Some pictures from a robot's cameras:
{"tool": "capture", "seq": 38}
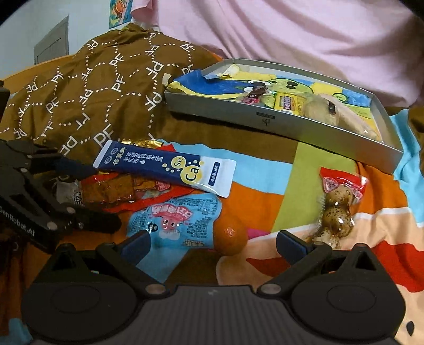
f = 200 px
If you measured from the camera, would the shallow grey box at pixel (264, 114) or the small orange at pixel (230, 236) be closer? The small orange.
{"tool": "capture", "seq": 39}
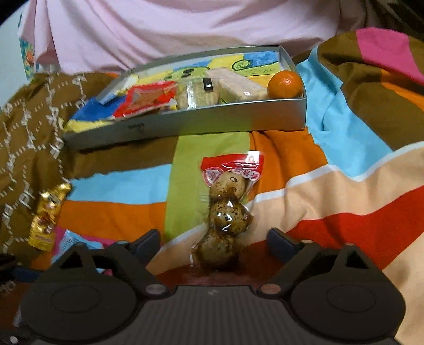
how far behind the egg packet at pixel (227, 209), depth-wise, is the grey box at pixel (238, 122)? 4.2 cm.
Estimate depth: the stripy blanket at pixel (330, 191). 12.9 cm.
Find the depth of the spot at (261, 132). 19.2 cm.
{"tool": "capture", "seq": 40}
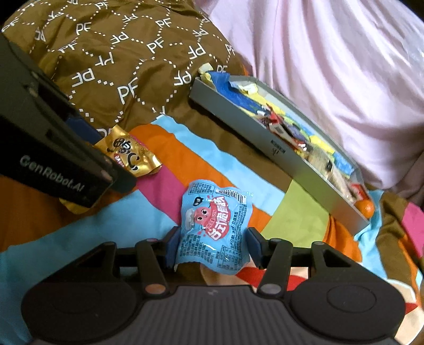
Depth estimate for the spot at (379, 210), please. 26.7 cm.
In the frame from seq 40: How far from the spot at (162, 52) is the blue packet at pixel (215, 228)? 29.7 cm.
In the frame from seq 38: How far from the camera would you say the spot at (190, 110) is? 27.9 cm.
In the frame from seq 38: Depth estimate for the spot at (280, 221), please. 18.4 cm.
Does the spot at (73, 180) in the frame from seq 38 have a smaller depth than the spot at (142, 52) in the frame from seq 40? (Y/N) Y.
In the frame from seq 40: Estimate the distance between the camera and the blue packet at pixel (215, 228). 13.4 cm.
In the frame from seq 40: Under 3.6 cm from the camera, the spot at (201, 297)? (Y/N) N.
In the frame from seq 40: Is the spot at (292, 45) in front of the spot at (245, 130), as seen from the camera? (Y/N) N.
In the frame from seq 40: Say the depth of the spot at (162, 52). 26.8 cm.
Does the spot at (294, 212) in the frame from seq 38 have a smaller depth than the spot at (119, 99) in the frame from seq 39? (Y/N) Y.
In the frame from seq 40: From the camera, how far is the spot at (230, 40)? 43.3 cm.
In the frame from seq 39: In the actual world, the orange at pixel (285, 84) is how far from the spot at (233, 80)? 7.3 cm.
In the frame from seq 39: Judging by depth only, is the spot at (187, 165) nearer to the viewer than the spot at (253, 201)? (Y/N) N.
